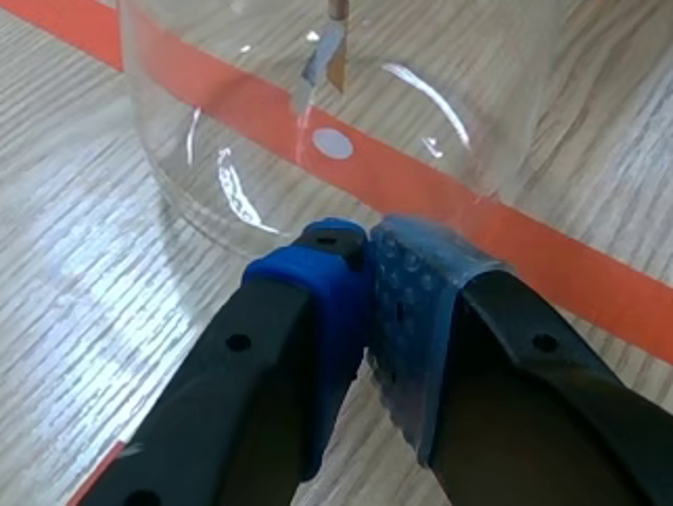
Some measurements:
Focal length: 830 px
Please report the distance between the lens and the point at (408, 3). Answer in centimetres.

14.9

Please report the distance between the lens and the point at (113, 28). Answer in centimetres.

24.2

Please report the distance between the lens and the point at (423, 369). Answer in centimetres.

12.9

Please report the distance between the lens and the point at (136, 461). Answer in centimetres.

8.5

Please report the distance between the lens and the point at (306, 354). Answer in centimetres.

12.1

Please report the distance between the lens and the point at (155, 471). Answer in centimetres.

8.3

